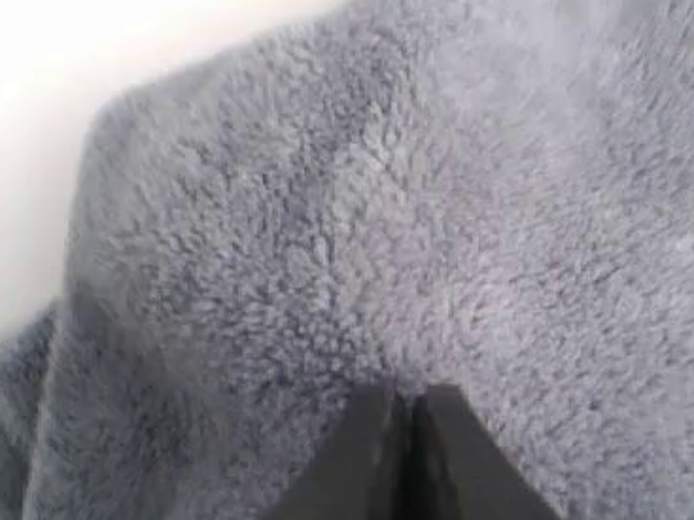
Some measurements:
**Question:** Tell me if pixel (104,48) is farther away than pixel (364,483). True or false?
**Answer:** true

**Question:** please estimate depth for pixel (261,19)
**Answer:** 26.9 cm

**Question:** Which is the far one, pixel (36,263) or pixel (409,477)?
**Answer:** pixel (36,263)

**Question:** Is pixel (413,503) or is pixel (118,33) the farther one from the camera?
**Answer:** pixel (118,33)

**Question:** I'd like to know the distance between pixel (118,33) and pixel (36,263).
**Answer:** 7.0 cm

